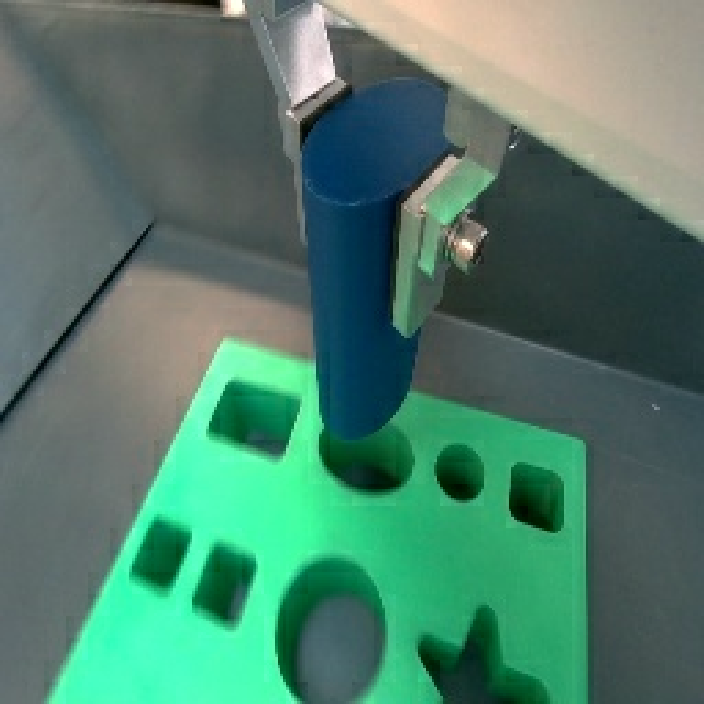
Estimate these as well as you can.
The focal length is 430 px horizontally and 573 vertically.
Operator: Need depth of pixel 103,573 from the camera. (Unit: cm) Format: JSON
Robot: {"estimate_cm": 27.4}
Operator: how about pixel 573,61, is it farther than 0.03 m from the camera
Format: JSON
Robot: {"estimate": true}
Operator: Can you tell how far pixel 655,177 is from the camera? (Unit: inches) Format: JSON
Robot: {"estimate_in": 2.5}
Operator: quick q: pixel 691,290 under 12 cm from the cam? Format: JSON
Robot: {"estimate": false}
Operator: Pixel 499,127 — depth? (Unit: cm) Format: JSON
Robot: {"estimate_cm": 9.2}
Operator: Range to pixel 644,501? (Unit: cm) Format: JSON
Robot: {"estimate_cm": 26.7}
